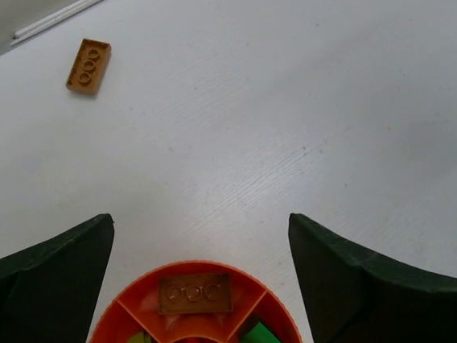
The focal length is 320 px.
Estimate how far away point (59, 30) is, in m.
0.38
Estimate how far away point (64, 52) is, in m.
0.37
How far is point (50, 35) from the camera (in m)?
0.37
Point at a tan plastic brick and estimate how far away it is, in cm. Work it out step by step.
Position in the image: (92, 56)
Endpoints: (75, 61), (104, 72)
Size in the image = sqrt((104 - 75)**2 + (72 - 61)**2) = 31 px
Physical size ~ 3.7 cm
Depth = focal length * physical size / size in the image = 320 * 3.7 / 31 = 38.2 cm
